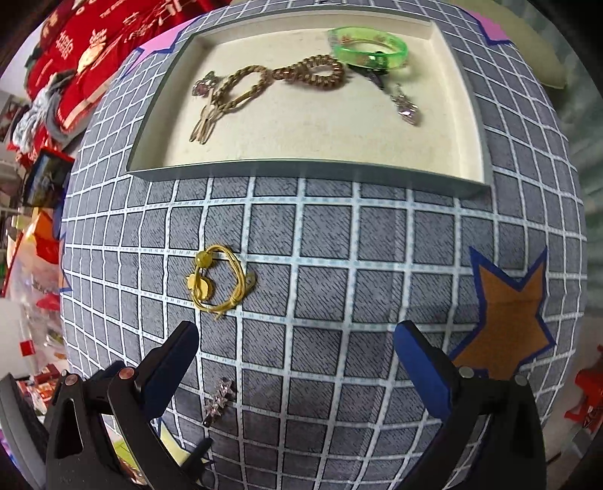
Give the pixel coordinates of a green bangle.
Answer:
(368, 47)

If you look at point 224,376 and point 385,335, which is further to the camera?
point 224,376

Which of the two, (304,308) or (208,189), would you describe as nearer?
(304,308)

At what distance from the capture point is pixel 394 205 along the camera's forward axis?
147 mm

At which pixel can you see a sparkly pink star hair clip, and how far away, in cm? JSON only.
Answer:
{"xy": [219, 401], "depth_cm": 16.2}

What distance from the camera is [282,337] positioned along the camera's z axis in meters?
0.16

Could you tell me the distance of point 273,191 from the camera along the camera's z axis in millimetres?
165

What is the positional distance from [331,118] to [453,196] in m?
0.11

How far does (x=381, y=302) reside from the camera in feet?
0.48

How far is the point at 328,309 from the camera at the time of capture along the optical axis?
15.3 cm

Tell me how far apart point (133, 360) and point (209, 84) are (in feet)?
1.01

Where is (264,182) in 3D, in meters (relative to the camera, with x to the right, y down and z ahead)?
(-0.024, -0.056, 0.167)

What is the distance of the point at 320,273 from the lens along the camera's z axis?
0.15 meters

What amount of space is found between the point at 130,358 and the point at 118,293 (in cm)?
7.6

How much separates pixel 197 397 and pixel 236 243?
0.15 meters

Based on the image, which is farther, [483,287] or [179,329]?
[483,287]

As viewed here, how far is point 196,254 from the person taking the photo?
168 millimetres

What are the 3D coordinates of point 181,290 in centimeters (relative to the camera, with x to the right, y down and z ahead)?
(-9.6, 2.7, 17.9)

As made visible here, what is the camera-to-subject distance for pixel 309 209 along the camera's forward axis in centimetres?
15.9

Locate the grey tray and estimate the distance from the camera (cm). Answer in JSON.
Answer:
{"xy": [302, 168], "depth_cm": 14.0}
